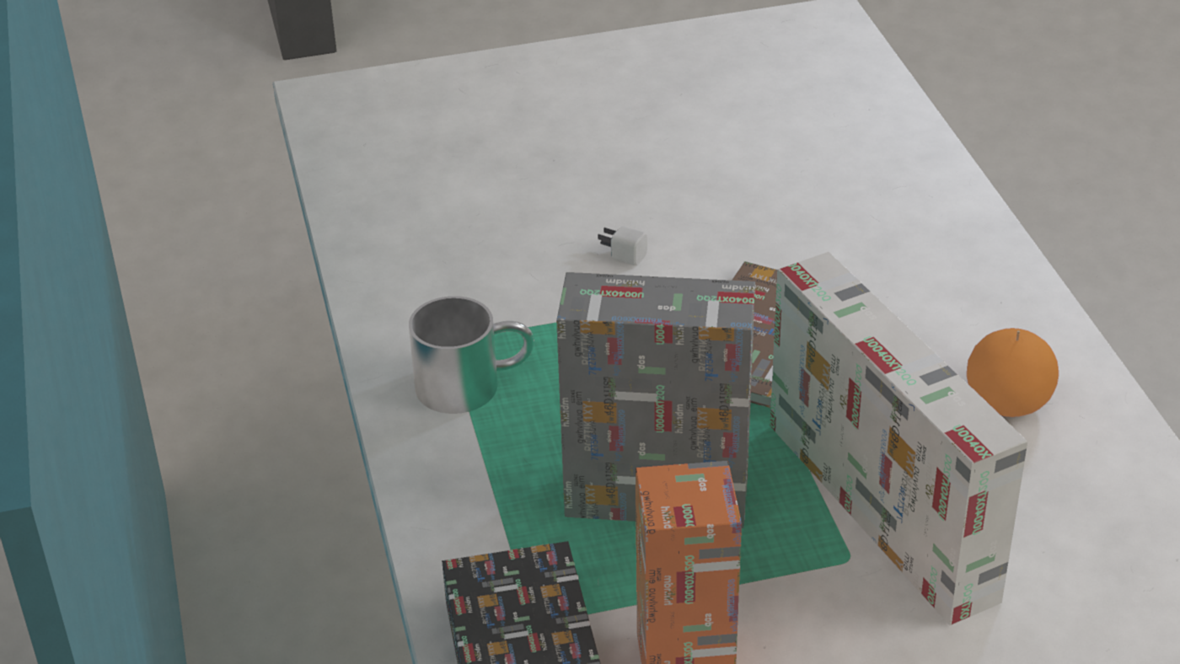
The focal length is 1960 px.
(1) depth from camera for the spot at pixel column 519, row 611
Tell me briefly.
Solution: The spot at pixel column 519, row 611 is at a depth of 1.55 m.
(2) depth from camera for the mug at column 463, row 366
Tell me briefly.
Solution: The mug at column 463, row 366 is at a depth of 1.78 m.
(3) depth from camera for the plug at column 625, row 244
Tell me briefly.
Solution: The plug at column 625, row 244 is at a depth of 1.96 m.
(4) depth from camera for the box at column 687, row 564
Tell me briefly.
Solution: The box at column 687, row 564 is at a depth of 1.45 m.
